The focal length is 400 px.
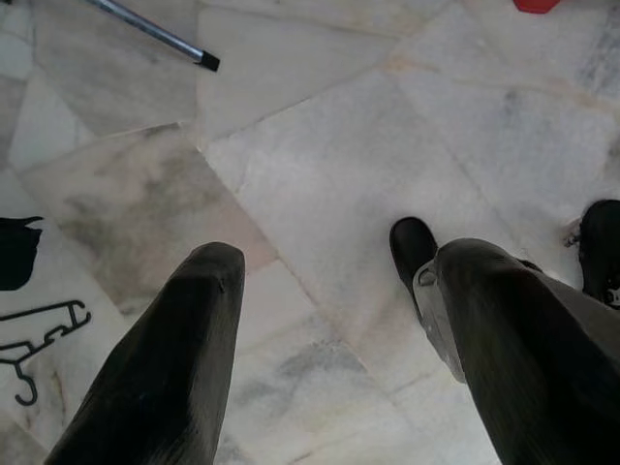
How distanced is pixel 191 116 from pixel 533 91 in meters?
0.545

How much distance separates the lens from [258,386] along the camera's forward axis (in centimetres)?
68.1

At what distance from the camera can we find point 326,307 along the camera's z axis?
2.149ft

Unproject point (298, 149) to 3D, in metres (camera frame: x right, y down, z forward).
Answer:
(-0.027, -0.134, 0.642)

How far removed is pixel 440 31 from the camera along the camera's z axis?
60.7 centimetres

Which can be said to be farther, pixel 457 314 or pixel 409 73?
pixel 409 73

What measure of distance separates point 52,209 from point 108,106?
0.711ft

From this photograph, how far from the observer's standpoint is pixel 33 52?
0.690 metres

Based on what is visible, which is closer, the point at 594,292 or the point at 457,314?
the point at 457,314

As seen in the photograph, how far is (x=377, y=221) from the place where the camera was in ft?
2.088

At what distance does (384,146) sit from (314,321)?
12.14 inches

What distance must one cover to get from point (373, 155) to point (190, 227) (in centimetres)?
33.1

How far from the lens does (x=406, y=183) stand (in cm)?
62.7

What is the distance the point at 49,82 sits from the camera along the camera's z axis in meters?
0.690

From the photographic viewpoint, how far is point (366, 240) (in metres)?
0.640

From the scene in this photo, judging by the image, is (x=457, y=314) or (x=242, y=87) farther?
(x=242, y=87)

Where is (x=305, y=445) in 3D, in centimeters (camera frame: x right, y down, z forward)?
(-1.7, 37.1, 67.9)
